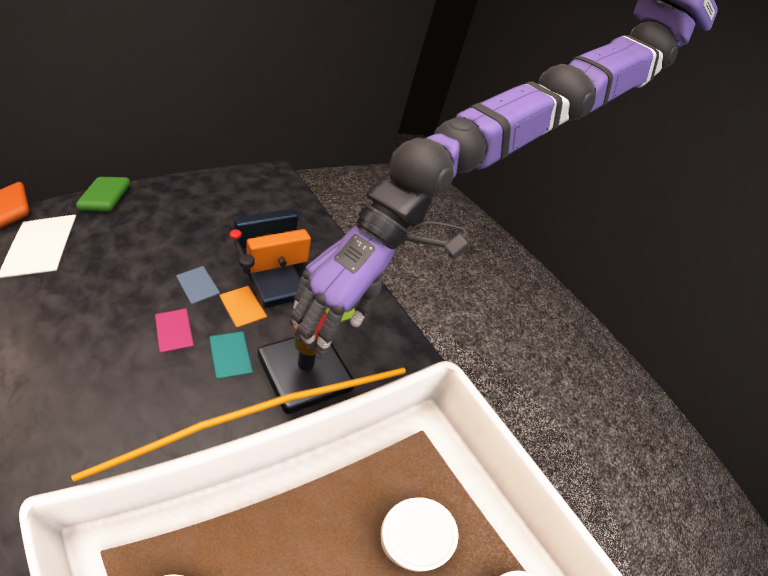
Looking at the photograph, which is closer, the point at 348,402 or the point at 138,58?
the point at 348,402

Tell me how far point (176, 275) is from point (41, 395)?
1.123 ft

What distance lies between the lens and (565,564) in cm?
41.4

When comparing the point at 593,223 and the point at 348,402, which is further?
the point at 593,223

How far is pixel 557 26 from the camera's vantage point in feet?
6.138

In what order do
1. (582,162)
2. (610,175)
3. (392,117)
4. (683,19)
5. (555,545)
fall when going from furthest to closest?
1. (392,117)
2. (582,162)
3. (610,175)
4. (683,19)
5. (555,545)

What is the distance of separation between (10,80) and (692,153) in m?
3.502

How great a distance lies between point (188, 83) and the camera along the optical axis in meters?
1.778

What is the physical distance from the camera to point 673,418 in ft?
5.594

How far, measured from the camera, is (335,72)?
222.4 centimetres

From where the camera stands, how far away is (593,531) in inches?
46.37

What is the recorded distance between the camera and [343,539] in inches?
15.95

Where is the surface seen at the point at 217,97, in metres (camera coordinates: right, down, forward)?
(-0.966, -1.105, 1.936)

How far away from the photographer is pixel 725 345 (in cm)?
149.5

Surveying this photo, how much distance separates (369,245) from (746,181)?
78.73 inches

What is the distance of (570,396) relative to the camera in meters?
1.681

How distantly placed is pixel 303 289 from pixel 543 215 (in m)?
2.287

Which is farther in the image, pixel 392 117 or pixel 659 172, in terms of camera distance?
pixel 392 117

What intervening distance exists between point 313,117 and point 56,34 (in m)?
1.697

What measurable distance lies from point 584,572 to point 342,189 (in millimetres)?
2469

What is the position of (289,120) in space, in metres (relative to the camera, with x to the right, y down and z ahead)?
(-0.609, -1.079, 2.307)

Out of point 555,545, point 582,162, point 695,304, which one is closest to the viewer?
point 555,545

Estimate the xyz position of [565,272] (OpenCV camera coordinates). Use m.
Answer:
(1.173, -0.100, 2.337)
